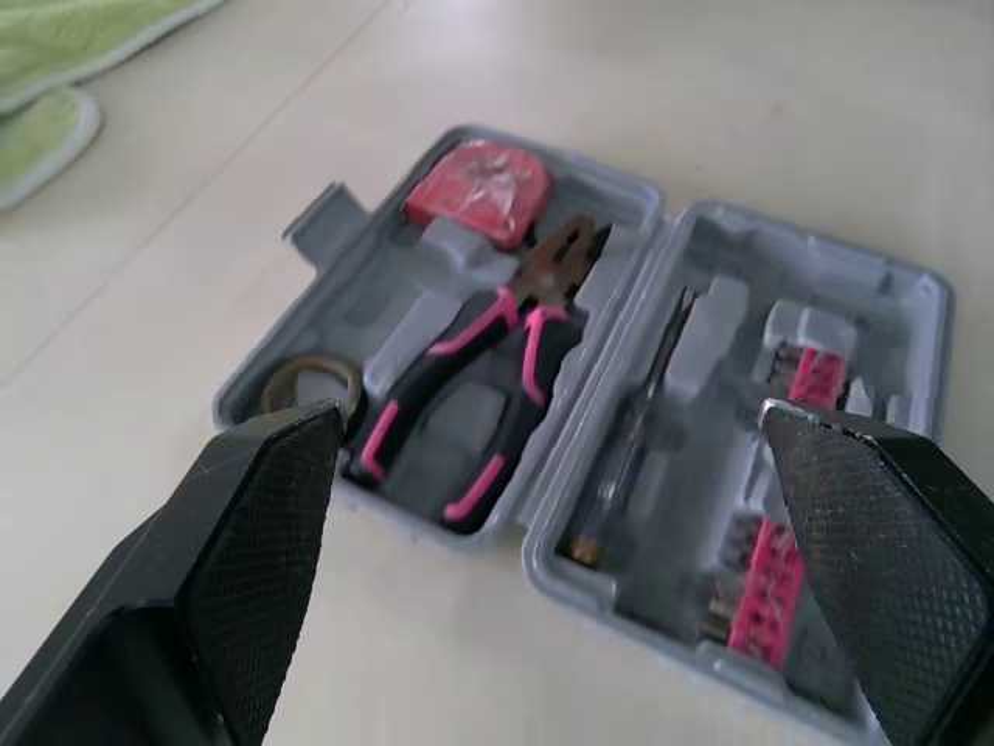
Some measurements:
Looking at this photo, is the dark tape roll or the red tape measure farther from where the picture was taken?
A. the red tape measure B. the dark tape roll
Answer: A.
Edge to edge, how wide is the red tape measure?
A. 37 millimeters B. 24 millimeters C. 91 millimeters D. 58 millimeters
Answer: D.
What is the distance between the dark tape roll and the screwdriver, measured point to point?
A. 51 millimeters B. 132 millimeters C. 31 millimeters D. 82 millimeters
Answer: B.
